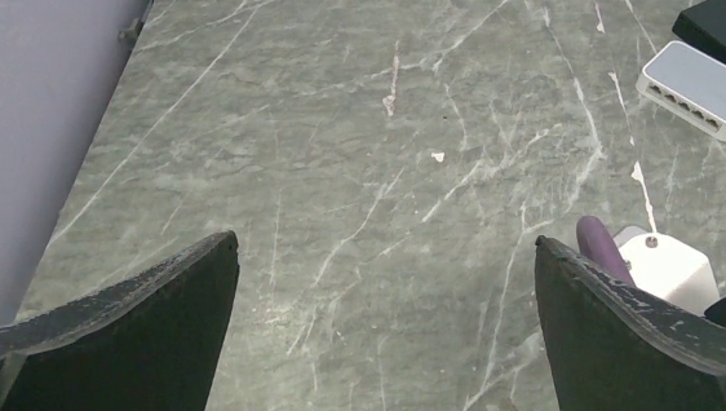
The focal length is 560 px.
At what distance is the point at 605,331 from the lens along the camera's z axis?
9.4cm

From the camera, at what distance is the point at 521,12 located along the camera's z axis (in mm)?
598

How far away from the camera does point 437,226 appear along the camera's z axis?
0.463 metres

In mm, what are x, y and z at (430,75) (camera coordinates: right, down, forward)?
(69, -131, 556)

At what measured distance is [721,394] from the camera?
59 millimetres

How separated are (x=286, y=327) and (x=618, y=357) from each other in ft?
1.179

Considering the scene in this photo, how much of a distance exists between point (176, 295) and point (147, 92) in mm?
507

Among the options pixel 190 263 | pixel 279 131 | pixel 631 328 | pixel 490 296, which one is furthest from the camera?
pixel 279 131

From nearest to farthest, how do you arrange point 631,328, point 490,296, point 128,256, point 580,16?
point 631,328 < point 490,296 < point 128,256 < point 580,16

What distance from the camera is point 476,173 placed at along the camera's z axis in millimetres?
488

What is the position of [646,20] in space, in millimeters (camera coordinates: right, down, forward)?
(312, -204, 579)

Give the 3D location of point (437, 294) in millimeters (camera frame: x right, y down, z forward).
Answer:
(58, 68, 432)

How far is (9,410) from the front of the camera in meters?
0.068

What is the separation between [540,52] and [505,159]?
15.0 cm

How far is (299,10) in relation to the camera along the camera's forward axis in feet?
2.036

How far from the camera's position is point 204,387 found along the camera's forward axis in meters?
0.130

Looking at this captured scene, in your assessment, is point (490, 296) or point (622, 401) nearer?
point (622, 401)

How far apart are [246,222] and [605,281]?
400 mm

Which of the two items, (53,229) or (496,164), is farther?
(53,229)

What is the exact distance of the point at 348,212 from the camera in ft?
1.565

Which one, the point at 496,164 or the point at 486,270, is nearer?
the point at 486,270

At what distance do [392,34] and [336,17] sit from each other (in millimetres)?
68

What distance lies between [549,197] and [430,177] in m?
0.104
